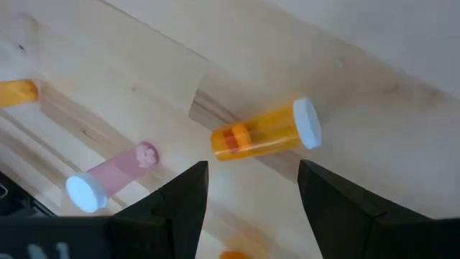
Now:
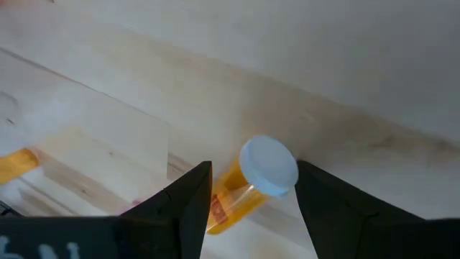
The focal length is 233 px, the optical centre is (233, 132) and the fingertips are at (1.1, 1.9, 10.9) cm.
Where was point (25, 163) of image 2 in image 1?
[24, 93]
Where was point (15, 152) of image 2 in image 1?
[14, 81]
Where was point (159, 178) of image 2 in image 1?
[179, 117]
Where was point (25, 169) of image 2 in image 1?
[21, 100]
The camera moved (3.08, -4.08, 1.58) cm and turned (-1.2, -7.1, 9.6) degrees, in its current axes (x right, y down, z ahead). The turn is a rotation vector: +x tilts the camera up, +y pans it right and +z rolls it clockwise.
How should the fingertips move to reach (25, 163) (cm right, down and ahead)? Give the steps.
Same point in image 1: (24, 93)
Lens distortion: small
Without the rotation = (24, 93) rotated by (1.2, 7.1, -9.6) degrees = (67, 122)
Parallax in x = 67 - 25 = 42 px
Pixels from centre = 67 - 233 = -166 px
Depth = (focal length * move right - pixels from centre * move ahead) / parallax = (233 * 3.08 - (-166) * 1.58) / 42 = (717.64 - (-262.28)) / 42 = 979.92 / 42 = 23.3 cm
Right of the camera ~ -21.0 cm
Down from the camera ~ 3.2 cm
Offset = (right, down, depth) - fingertips = (-21.0, 3.2, 23.3) - (1.1, 1.9, 10.9) = (-22.1, 1.3, 12.4) cm
Between the fingers? no
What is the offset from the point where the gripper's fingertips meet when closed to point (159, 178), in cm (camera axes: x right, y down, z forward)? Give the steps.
Same point in image 1: (179, 117)
Lens distortion: small
Without the rotation = (179, 117) rotated by (1.2, 7.1, -9.6) degrees = (206, 119)
Parallax in y = 119 - 178 = -59 px
Pixels from centre = 119 - 132 = -13 px
Depth = (focal length * move down - pixels from centre * move ahead) / parallax = (233 * (-4.08) - (-13) * 1.58) / (-59) = (-950.64 - (-20.54)) / (-59) = -930.1 / (-59) = 15.8 cm
Right of the camera = (x - centre x) * depth / focal length = (159 - 233) * 15.8 / 233 = -5.0 cm
Down from the camera = (y - centre y) * depth / focal length = (178 - 132) * 15.8 / 233 = 3.1 cm
Offset = (right, down, depth) - fingertips = (-5.0, 3.1, 15.8) - (1.1, 1.9, 10.9) = (-6.1, 1.2, 4.9) cm
Between the fingers? no
